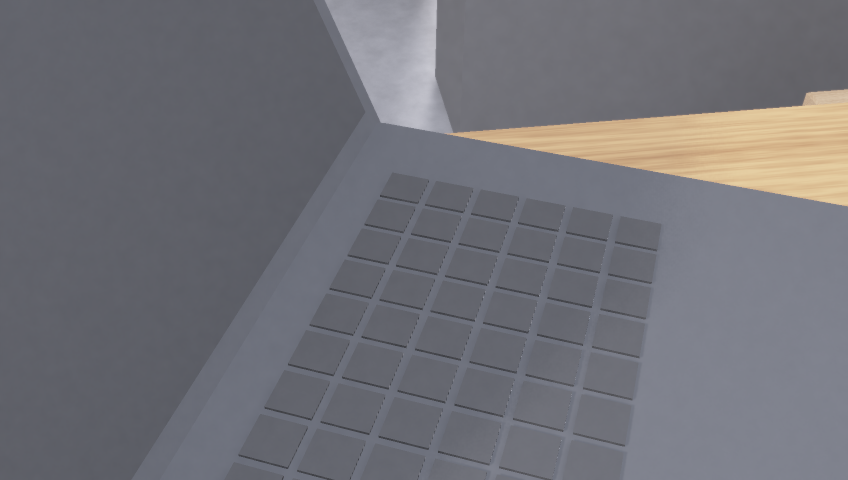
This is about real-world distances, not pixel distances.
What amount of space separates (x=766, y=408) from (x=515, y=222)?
0.118 m

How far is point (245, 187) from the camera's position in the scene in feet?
1.074

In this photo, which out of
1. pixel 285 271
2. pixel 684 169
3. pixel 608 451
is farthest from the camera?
pixel 684 169

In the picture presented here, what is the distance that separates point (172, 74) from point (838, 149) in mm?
301

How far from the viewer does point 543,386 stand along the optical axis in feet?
0.994

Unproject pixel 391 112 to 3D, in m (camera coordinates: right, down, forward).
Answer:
(-0.072, -0.282, 2.073)

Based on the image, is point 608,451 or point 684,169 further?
point 684,169

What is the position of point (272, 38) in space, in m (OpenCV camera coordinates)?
(-0.057, -0.076, 0.353)

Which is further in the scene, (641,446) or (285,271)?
(285,271)

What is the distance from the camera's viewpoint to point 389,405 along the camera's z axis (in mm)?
297

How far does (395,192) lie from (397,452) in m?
0.128

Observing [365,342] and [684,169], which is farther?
[684,169]

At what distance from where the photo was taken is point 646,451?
0.936 feet

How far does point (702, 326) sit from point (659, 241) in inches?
1.80

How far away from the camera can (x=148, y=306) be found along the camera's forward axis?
10.96 inches

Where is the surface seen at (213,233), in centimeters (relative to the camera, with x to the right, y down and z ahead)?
(-7.0, -0.2, 30.9)

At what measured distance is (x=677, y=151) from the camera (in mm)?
427

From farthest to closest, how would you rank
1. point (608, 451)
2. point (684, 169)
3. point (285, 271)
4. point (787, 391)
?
point (684, 169) → point (285, 271) → point (787, 391) → point (608, 451)

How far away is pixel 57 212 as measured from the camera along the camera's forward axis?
0.827 ft

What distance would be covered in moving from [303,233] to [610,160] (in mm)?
149

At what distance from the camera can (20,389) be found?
235mm

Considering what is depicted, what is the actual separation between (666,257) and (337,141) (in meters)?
0.140

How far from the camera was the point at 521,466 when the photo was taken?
0.279 m
